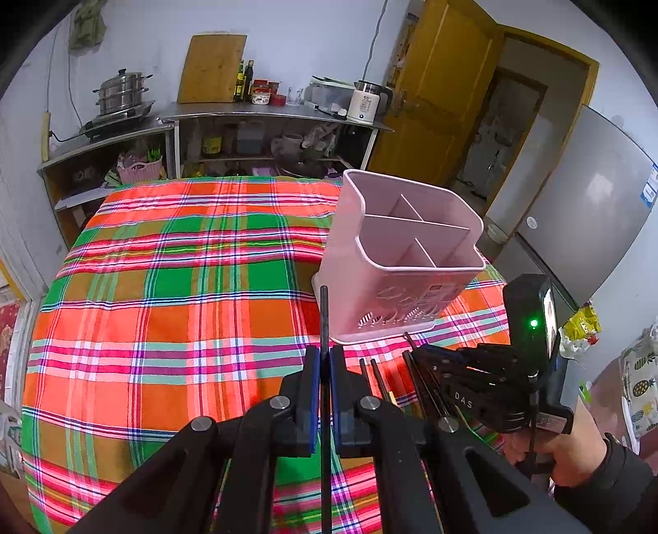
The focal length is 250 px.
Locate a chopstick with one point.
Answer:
(324, 321)

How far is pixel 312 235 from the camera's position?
0.34 metres

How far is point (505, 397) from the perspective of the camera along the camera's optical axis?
138 mm

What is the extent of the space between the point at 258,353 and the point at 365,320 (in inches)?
4.16

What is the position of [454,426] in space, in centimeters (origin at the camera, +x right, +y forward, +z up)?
(4.0, 6.3, -4.4)

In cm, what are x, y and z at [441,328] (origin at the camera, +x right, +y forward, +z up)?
(14.8, 30.0, -5.3)

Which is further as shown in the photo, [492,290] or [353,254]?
[492,290]

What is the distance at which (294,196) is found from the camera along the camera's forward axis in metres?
0.44

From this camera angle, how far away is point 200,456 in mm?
52

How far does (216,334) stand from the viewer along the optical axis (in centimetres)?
22.3

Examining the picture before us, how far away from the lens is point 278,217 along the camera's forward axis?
1.183ft

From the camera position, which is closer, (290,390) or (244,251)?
(290,390)

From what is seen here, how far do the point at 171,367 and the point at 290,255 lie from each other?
0.19m

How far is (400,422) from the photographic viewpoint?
0.223 feet

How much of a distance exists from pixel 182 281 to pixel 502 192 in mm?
3208

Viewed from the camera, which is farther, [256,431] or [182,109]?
[182,109]

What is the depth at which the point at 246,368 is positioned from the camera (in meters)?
0.21

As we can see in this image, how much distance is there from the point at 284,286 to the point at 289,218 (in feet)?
0.44
